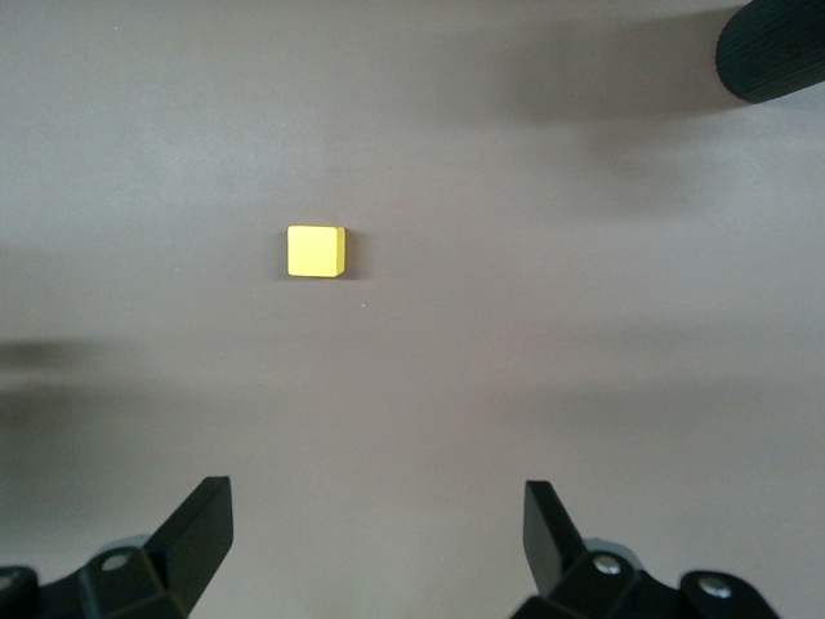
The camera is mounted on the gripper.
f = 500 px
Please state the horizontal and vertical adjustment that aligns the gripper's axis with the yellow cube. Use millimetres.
85 millimeters to the left / 83 millimeters up.
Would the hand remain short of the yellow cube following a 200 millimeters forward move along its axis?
Yes.
